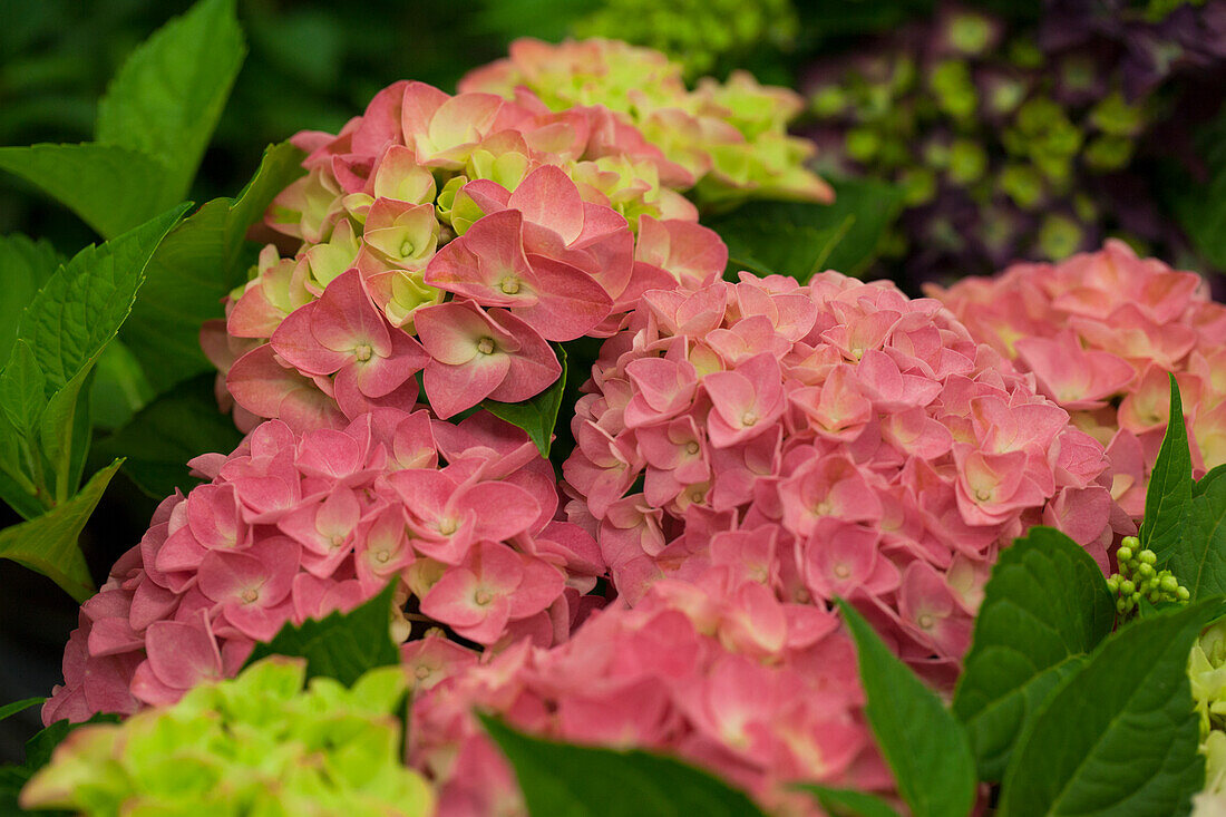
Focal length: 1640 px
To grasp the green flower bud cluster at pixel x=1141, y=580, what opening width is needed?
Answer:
2.1 centimeters.
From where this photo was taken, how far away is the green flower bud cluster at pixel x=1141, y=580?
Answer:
43.7 centimeters.
